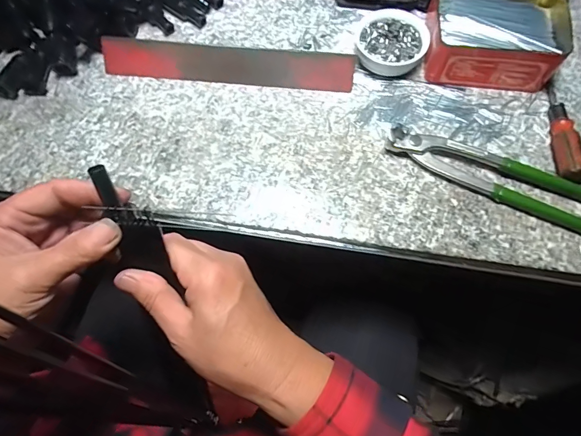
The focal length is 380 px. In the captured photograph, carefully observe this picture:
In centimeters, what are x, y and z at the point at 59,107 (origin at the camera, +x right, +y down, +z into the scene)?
(-23.7, -11.3, 38.9)

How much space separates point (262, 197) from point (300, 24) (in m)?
0.217

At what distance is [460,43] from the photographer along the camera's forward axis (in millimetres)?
350

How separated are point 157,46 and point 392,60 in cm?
24.4

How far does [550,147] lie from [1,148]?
0.526m

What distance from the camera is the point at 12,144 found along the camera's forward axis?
37.2cm

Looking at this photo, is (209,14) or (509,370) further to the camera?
(509,370)

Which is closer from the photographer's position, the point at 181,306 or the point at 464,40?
the point at 181,306

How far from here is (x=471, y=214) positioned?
0.335 meters

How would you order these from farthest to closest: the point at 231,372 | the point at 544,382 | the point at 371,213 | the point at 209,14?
1. the point at 544,382
2. the point at 209,14
3. the point at 371,213
4. the point at 231,372

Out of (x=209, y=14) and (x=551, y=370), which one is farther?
(x=551, y=370)

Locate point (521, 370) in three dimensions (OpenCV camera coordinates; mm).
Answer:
(421, 279, 691)

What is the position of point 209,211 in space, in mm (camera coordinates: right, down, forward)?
(-74, -6, 343)

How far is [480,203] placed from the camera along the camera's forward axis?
13.36 inches

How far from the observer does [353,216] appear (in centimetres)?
33.7

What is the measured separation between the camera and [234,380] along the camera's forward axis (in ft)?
0.737

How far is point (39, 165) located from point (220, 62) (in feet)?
0.674

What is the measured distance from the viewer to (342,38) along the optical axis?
41.5 centimetres

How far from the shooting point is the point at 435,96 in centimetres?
38.2

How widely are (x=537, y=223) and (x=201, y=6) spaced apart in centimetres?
41.1

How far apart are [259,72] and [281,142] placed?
0.088 m

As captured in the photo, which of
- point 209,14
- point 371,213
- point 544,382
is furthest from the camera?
point 544,382

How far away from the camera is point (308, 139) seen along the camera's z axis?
368 millimetres
